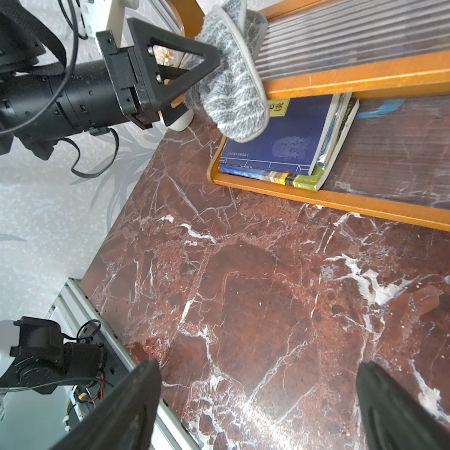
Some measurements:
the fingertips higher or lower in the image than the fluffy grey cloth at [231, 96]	lower
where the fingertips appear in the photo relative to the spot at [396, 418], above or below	above
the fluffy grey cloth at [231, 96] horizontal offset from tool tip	3.0 cm left
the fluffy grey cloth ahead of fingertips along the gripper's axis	23.9 cm
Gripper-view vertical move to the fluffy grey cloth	up
